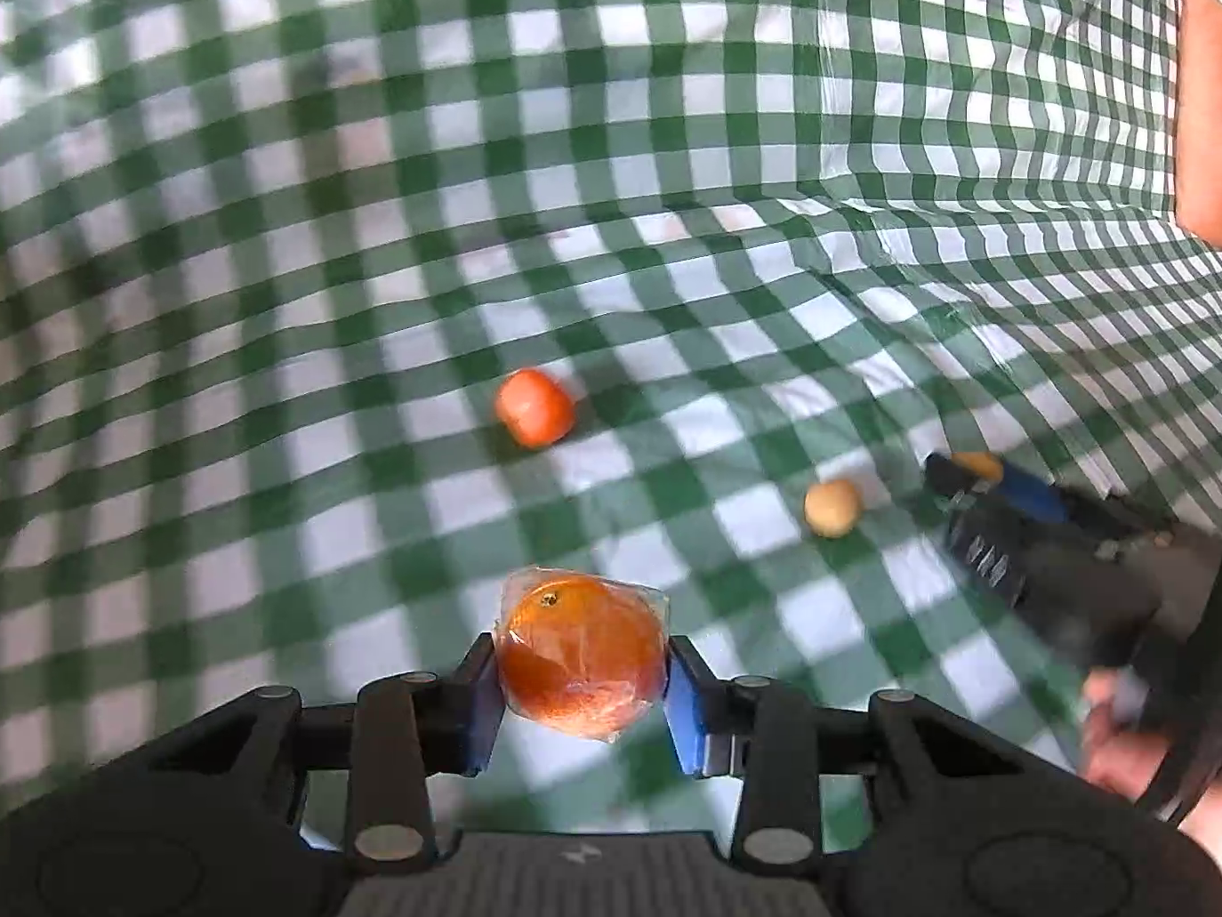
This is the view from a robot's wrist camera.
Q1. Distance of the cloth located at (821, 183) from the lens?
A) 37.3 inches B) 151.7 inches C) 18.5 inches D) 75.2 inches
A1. C) 18.5 inches

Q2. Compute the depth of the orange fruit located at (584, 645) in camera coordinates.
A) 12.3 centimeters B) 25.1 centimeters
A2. A) 12.3 centimeters

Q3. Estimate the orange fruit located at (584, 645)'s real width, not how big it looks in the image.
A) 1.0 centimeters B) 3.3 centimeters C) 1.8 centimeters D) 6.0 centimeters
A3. B) 3.3 centimeters

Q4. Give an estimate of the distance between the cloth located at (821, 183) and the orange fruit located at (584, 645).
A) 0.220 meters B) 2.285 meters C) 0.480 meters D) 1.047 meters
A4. C) 0.480 meters

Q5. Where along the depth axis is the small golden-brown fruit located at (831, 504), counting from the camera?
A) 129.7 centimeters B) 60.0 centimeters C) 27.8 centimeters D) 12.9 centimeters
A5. C) 27.8 centimeters

